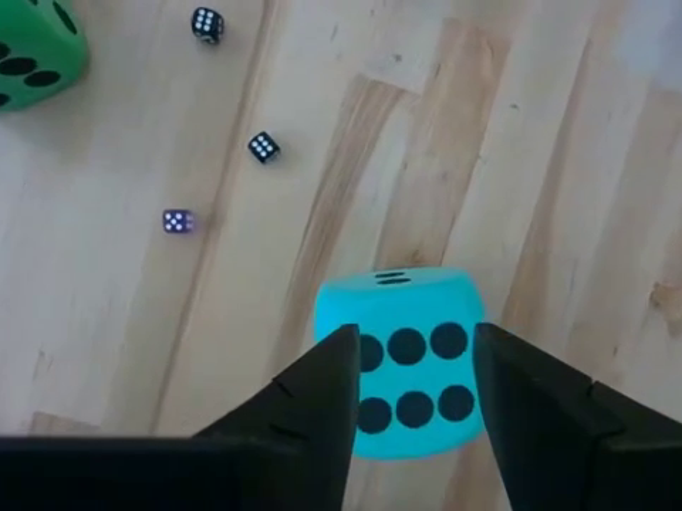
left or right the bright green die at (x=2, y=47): Left.
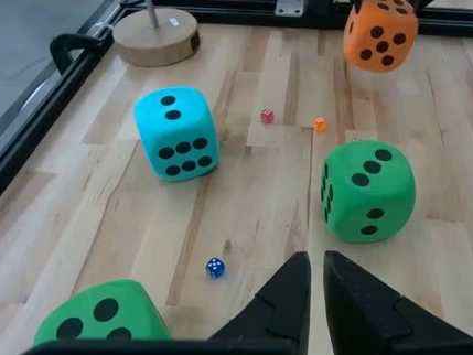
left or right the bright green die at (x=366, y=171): Right.
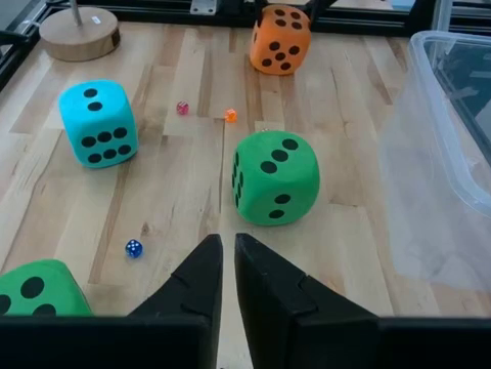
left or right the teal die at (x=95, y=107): Left.
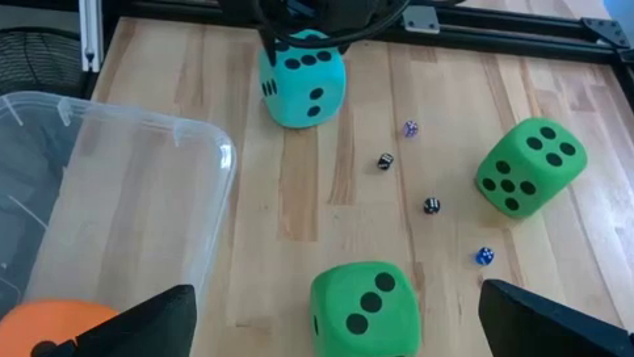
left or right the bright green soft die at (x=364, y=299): Right.
